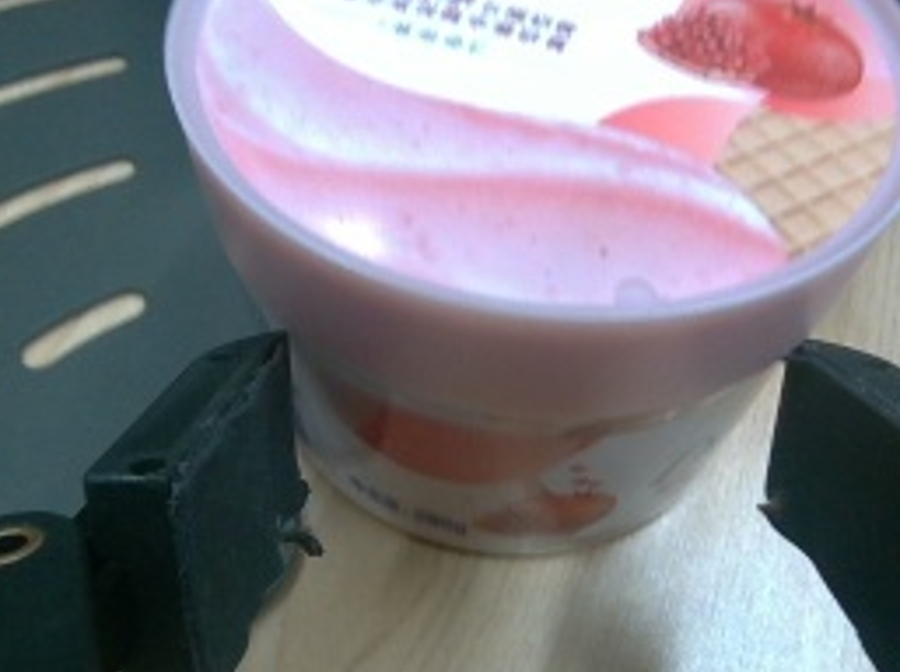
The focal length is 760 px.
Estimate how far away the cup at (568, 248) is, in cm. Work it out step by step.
Physical span ≈ 6.6 cm
Opposite edges: (225, 248), (870, 248)
Span in the image = 870 - 225 = 645 px
Distance from the camera = focal length · physical span / span in the image = 760 · 6.6 / 645 = 7.8 cm
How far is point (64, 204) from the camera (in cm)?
16.9
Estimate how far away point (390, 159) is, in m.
0.08
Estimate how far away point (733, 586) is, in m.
0.13
